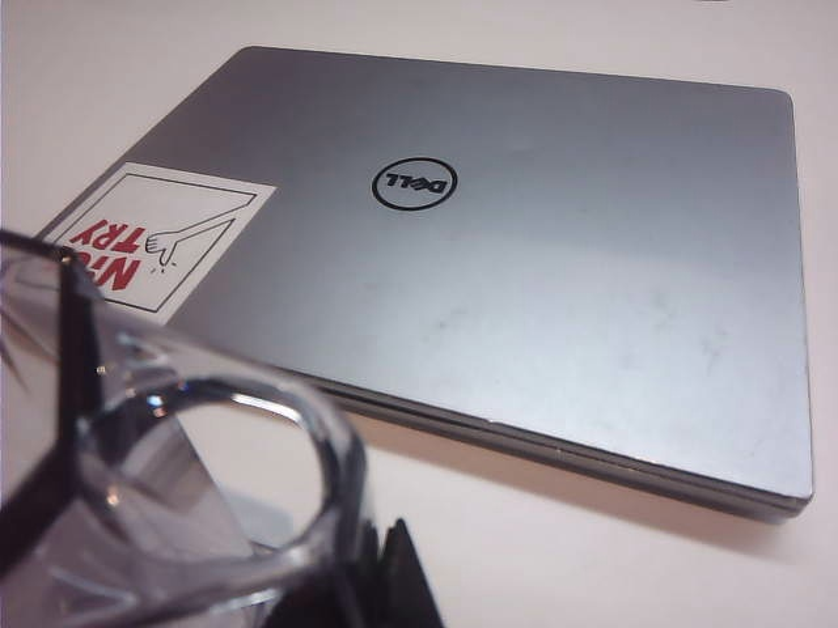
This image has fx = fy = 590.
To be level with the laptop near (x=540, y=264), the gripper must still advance 15.0 centimeters.
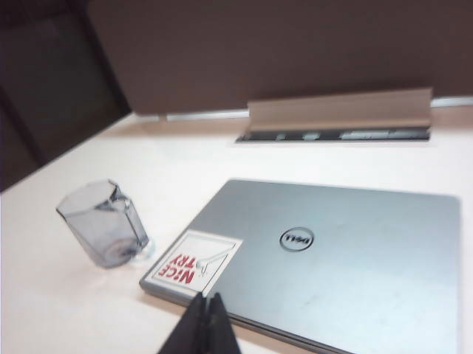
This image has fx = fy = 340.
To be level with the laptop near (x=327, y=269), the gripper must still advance 18.6 centimeters.
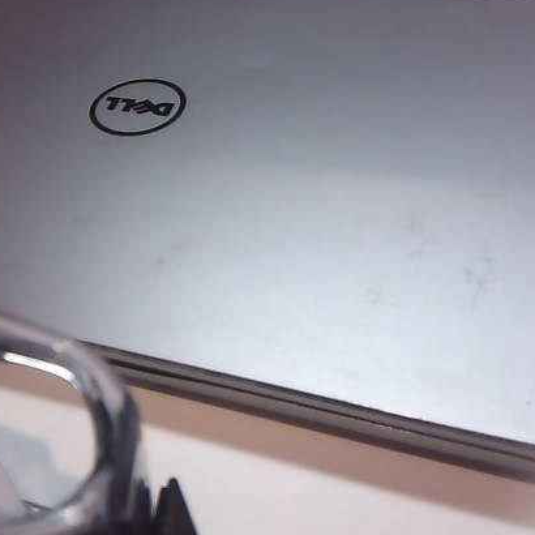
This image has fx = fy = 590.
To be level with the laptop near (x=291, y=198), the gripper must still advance 12.2 centimeters.
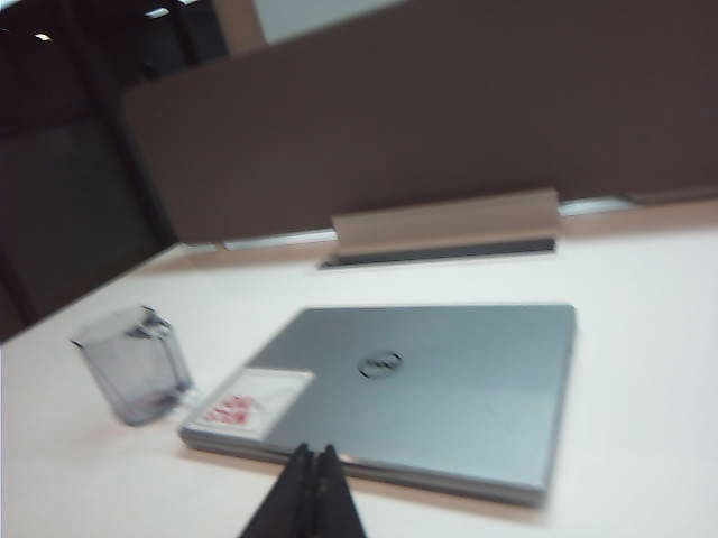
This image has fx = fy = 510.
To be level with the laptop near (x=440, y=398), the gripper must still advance 23.7 centimeters.
